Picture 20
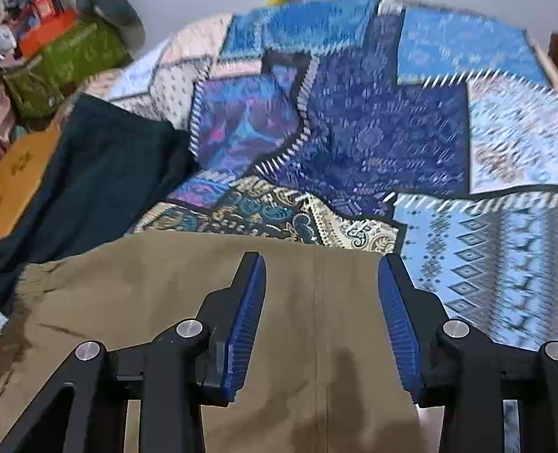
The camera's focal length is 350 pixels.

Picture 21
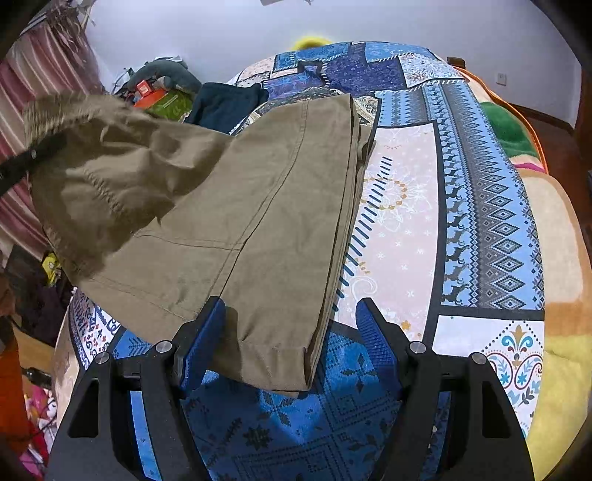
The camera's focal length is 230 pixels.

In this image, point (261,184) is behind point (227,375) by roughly 77 mm.
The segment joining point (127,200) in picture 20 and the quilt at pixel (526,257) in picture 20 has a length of 387 mm.
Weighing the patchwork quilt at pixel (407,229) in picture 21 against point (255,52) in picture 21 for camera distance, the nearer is the patchwork quilt at pixel (407,229) in picture 21.
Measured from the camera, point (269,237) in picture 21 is 145 mm away.
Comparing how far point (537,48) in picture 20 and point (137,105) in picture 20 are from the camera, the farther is point (137,105) in picture 20.
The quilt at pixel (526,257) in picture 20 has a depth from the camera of 210 mm.
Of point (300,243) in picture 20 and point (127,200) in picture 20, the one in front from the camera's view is point (300,243) in picture 20.
